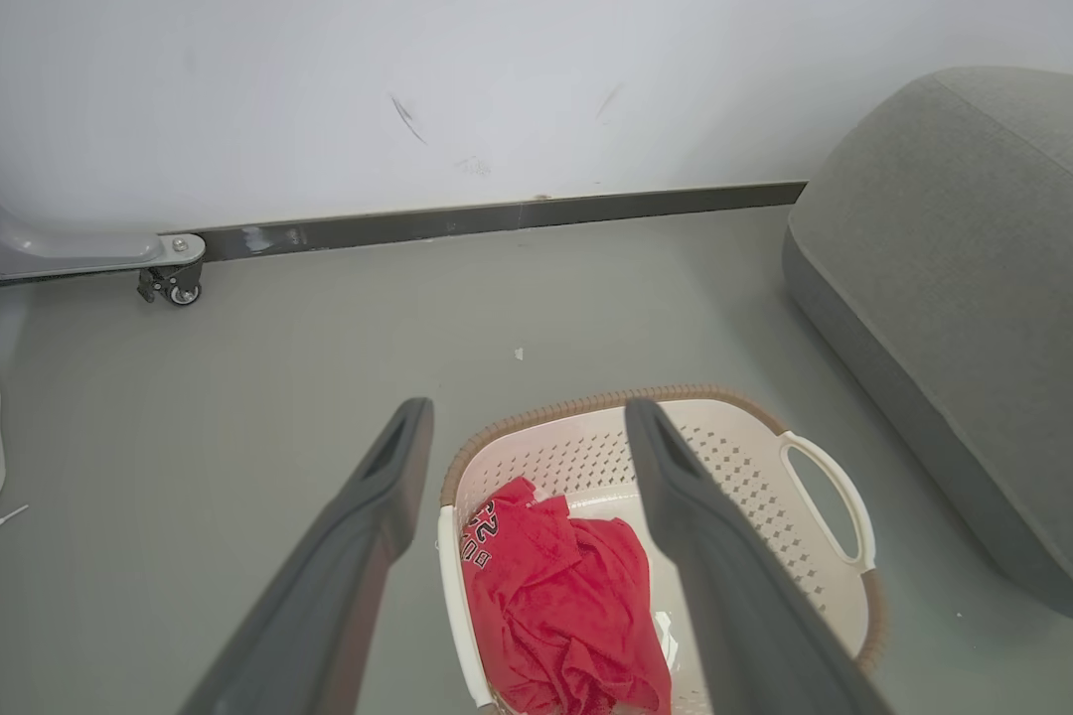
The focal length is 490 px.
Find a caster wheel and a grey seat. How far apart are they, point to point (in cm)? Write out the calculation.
Caster wheel: pixel (174, 284), depth ≈ 54.3 cm
Grey seat: pixel (996, 298), depth ≈ 42.2 cm
Difference across the image ≈ 81.5 cm
Depth difference = 54.3 − 42.2 = 12.1 cm
Straight-line distance = √(difference across the image² + depth difference²) = √(81.5² + 12.1²) = 82.4 cm
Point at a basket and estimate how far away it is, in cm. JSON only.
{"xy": [747, 478], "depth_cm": 42.4}
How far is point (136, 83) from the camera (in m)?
0.449
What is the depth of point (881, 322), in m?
0.531
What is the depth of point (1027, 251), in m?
0.398
